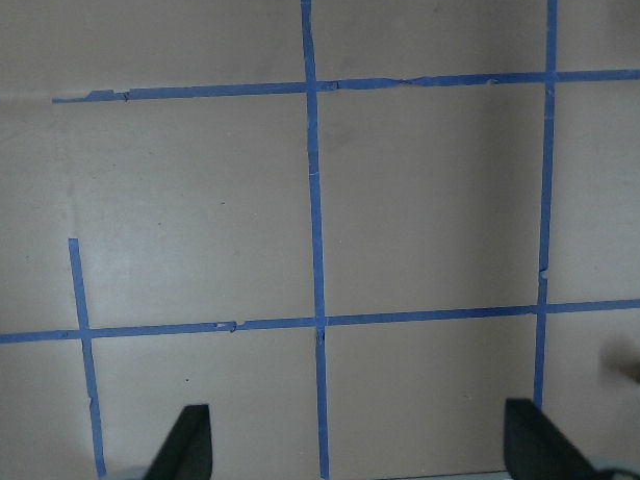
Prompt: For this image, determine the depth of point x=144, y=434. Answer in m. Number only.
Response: 0.528

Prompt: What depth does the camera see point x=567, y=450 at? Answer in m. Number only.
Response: 0.115

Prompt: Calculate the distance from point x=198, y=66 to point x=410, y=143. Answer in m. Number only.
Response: 0.221

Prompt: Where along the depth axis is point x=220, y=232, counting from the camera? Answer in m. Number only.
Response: 0.492

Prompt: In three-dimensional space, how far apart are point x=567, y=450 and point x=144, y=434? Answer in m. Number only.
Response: 0.511

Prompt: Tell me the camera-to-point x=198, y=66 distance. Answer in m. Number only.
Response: 0.463

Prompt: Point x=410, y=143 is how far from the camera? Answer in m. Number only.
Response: 0.483

